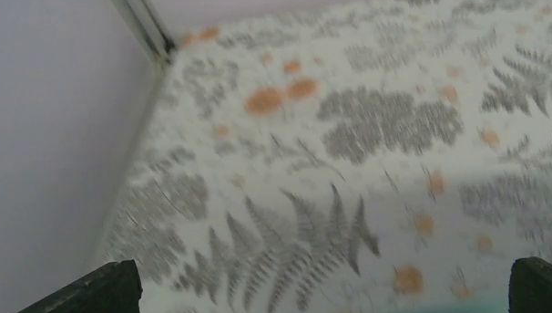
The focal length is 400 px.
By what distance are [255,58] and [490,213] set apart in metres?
0.291

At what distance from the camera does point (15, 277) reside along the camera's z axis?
1.068 ft

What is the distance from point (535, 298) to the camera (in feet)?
0.259

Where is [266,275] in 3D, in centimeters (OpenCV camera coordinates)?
(-0.6, 8.5, 28.9)

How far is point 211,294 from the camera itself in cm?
29.3

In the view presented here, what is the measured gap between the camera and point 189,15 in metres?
0.515

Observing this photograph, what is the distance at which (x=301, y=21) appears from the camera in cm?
46.6

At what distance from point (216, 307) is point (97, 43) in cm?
31.1

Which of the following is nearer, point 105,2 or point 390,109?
point 390,109

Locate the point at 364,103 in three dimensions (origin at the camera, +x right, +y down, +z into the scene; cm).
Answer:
(8.3, -4.9, 36.0)

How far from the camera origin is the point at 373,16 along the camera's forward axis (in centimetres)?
43.4

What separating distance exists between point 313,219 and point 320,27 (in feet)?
0.803

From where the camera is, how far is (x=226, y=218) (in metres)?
0.328

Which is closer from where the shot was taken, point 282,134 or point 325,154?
point 325,154

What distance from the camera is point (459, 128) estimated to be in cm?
31.5

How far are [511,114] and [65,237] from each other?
1.315ft

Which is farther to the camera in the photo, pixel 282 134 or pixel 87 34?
pixel 87 34

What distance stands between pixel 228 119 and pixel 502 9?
30.7 centimetres

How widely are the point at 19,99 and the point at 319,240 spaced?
0.890 ft

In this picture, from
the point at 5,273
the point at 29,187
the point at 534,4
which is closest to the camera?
the point at 5,273

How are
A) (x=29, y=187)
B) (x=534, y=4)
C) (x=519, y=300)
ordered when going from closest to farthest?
(x=519, y=300), (x=29, y=187), (x=534, y=4)

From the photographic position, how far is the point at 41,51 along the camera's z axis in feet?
1.208

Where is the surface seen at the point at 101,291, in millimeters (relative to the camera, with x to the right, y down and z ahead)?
(-35, 27, 85)
